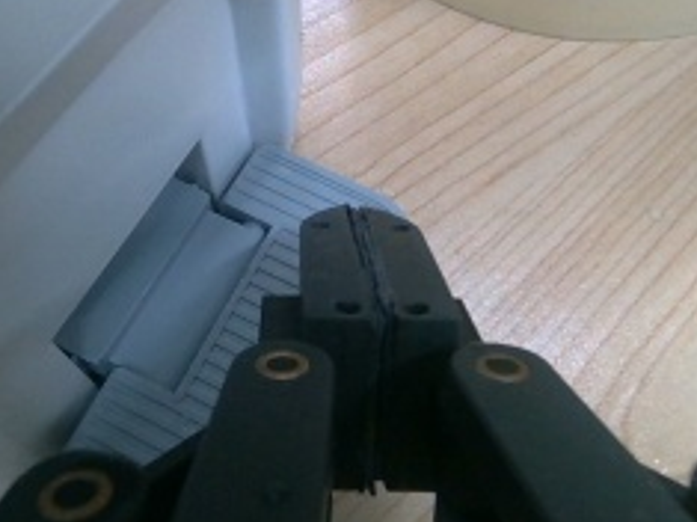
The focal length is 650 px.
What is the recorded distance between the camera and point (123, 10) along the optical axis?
0.07 metres

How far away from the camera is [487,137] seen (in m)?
0.15

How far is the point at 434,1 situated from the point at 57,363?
0.13 m

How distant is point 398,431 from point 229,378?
0.02 metres

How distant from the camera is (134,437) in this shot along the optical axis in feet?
0.29

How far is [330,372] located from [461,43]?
0.12 m

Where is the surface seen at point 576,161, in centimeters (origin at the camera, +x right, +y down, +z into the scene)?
(5.0, -2.2, 14.7)

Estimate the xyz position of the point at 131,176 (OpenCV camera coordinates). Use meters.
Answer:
(-0.033, -0.013, 0.096)

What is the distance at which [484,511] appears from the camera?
0.218 feet

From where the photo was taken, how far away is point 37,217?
79mm

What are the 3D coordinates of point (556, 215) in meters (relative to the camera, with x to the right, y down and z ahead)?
(0.043, -0.010, 0.140)

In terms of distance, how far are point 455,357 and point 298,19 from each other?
69 mm

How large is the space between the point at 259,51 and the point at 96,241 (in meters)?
0.04

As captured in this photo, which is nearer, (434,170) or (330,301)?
(330,301)

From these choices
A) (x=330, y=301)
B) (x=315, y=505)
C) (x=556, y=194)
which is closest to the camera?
(x=315, y=505)

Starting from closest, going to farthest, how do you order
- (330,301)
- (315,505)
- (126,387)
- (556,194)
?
1. (315,505)
2. (330,301)
3. (126,387)
4. (556,194)

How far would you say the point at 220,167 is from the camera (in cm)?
12.3

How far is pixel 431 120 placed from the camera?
0.500 feet

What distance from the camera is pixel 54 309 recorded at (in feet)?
0.30

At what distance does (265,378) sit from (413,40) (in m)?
0.12

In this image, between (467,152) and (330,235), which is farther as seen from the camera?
(467,152)

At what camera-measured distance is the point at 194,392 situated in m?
0.10

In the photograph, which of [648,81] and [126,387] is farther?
[648,81]
